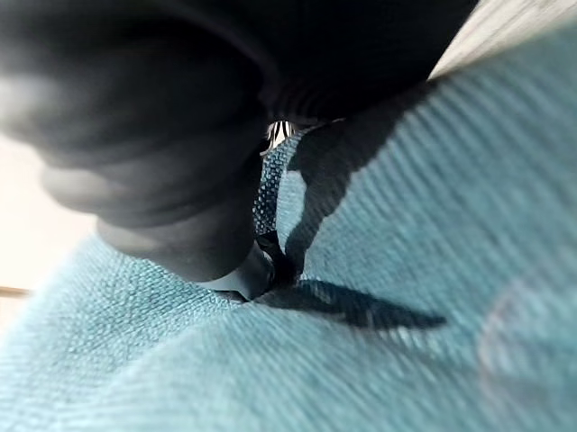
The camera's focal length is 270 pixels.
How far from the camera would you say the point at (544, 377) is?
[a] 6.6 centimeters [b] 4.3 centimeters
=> b
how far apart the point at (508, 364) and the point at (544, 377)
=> 0.5 centimeters.
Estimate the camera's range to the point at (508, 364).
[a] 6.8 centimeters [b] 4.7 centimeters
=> b
